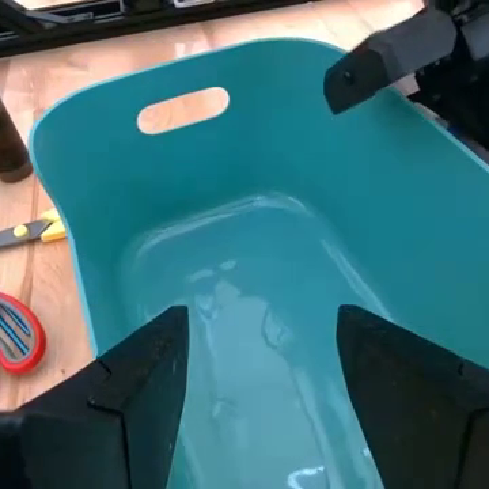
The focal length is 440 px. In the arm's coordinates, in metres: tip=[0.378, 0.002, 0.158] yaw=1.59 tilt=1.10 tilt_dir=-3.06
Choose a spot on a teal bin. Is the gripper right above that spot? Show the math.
Teal bin: pixel (276, 212)
Where the gripper would land: (275, 483)
Error right in the image ~ 0.017 m
Error up in the image ~ 0.183 m
Image right, in the arm's axes = (cos(yaw), sin(yaw)) = (cos(1.59), sin(1.59)) = (-0.019, 1.000)
Image up, in the arm's axes = (-sin(yaw), cos(yaw)) = (-1.000, -0.019)
Move = error right * image right + error up * image up = 0.017 * (-0.019, 1.000) + 0.183 * (-1.000, -0.019) = (-0.183, 0.014) m
New position = tip + move = (0.378, 0.002) + (-0.183, 0.014) = (0.195, 0.016) m
Length of the move = sqrt((-0.183)**2 + 0.014**2) = 0.184 m
Lined up (within 0.02 m)? 0.184 >= 0.02, so no
